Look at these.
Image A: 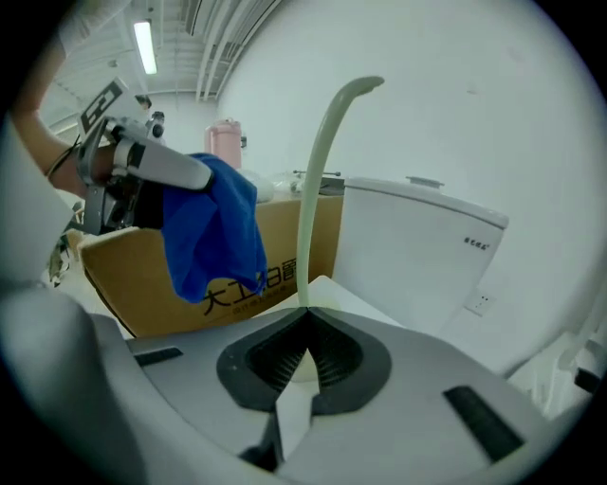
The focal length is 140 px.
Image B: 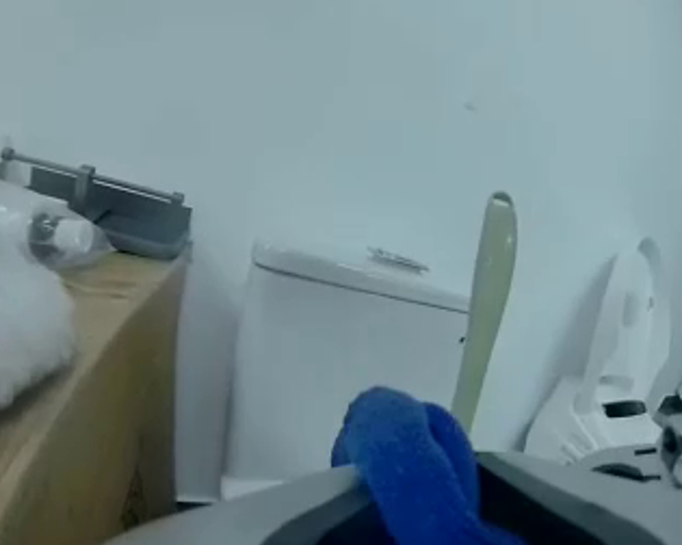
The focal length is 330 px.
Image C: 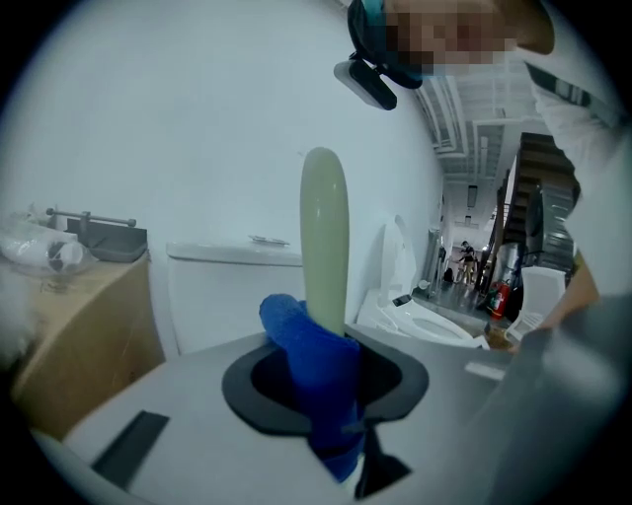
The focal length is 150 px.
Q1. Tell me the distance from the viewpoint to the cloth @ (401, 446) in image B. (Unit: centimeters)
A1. The camera is 7.7cm from the cloth @ (401, 446) in image B.

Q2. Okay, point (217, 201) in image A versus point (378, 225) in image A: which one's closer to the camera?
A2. Point (217, 201) in image A is nearer.

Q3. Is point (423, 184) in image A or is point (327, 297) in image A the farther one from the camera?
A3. Point (327, 297) in image A, I'd say.

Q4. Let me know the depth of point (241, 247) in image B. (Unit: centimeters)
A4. I'd estimate 57.8cm.

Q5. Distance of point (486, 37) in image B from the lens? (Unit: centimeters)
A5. Roughly 56.4cm.

